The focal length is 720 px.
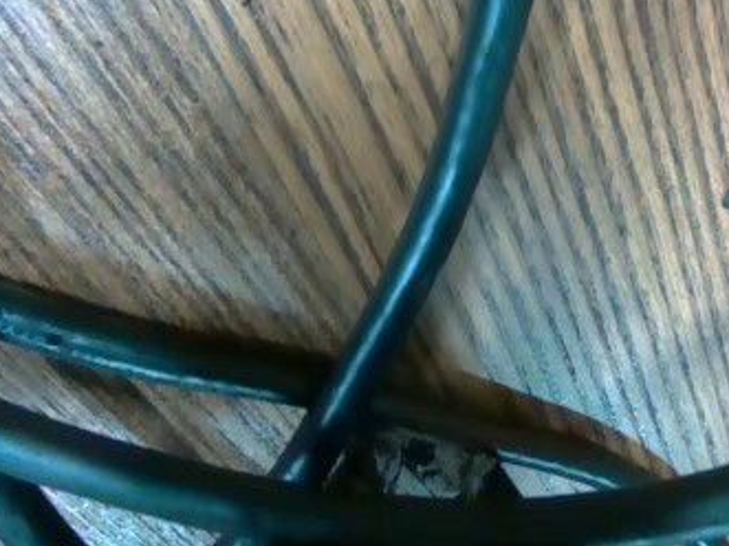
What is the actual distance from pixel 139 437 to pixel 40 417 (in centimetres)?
2.2

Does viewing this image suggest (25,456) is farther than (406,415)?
No

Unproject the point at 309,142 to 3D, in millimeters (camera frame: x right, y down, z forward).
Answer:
(-5, -13, 73)

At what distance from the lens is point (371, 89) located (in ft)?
0.233

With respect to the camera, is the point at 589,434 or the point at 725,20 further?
the point at 589,434

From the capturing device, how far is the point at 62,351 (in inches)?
3.13

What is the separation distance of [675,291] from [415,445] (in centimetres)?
3.8

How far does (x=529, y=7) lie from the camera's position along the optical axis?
66 millimetres

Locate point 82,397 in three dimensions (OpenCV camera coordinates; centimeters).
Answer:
(-3.2, 1.4, 8.7)

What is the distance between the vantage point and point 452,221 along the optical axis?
0.248ft

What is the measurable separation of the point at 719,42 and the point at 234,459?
2.97 inches

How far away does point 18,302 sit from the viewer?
7.7cm

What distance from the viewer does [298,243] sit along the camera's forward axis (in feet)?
0.259

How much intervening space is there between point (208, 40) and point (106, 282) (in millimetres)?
29

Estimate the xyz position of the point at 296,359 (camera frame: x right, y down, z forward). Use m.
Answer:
(-0.008, 0.010, 0.086)

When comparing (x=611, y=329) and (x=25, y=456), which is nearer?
(x=25, y=456)

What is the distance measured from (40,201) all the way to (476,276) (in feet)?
0.154

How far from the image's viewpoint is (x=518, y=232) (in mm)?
81

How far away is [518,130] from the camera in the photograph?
7.5cm

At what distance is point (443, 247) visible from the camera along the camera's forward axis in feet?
0.253

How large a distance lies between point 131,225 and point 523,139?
0.138 ft
